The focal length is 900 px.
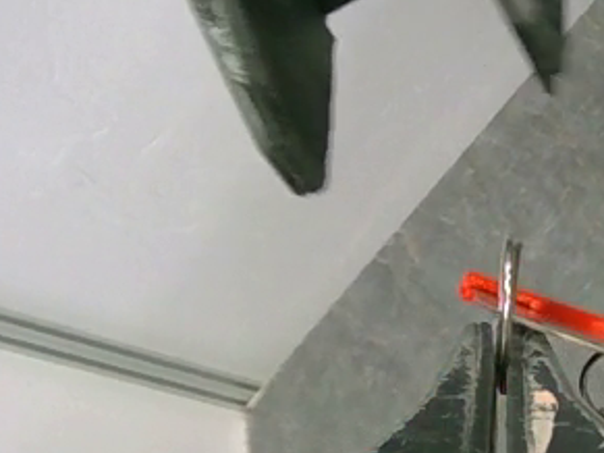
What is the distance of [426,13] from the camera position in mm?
814

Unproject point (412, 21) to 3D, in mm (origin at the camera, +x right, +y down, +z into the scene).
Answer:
(102, -187, 821)

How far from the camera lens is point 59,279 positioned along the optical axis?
0.999 metres

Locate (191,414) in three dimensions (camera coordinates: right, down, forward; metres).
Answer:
(-0.119, 0.216, 1.084)

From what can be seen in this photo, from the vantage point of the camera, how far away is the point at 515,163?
0.786 meters

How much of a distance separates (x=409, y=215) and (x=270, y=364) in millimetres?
295

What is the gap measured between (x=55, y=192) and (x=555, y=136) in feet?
1.571

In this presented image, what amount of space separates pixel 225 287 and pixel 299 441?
18.8 cm

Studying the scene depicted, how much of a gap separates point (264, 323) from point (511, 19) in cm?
94.1

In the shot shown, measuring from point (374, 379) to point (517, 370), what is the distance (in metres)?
0.757

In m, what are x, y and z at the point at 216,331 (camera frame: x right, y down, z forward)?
(-0.090, 0.119, 1.067)

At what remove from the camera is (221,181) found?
0.930 metres

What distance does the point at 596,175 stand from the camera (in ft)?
2.236

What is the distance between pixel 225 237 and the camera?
0.978 metres

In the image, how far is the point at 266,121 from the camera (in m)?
0.148

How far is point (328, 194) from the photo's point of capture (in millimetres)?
948

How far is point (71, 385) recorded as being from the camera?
3.379 feet

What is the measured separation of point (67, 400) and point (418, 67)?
0.506 metres
